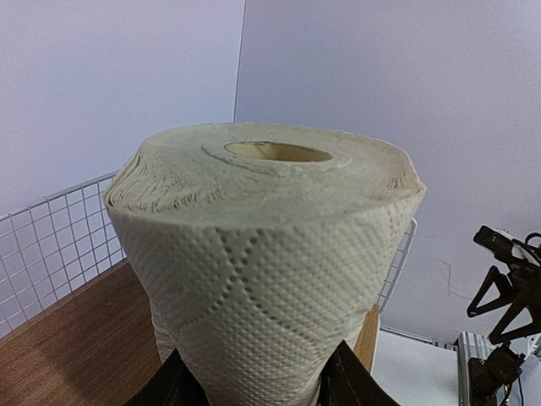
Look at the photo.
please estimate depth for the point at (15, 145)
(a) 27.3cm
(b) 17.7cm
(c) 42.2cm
a
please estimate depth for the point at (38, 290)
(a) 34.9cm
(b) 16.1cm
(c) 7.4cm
a
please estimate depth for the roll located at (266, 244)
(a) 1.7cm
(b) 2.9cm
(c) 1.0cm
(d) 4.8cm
d
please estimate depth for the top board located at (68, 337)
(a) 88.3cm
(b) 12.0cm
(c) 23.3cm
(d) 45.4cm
b
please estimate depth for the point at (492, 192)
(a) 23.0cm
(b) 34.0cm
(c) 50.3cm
c
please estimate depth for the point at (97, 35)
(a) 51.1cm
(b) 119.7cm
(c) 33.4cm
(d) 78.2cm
c
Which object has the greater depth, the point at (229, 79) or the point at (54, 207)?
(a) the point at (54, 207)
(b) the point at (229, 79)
b
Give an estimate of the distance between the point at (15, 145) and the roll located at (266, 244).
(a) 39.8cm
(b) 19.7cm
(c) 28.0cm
a
